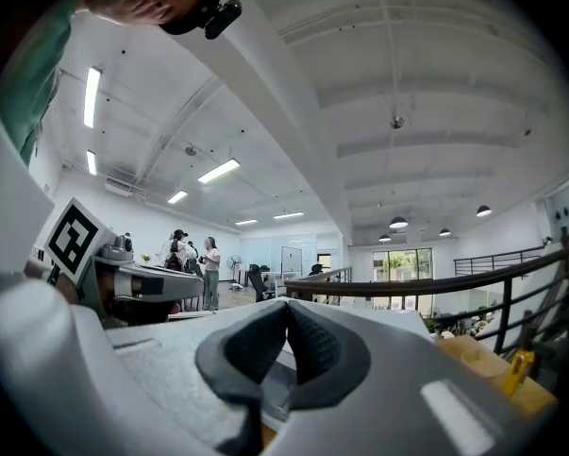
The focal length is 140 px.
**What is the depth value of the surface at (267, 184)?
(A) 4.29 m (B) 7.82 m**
A

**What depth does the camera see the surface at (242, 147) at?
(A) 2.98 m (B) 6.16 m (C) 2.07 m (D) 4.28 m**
A

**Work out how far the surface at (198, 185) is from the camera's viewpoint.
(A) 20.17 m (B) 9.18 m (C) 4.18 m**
C

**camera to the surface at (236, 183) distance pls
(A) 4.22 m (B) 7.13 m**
A

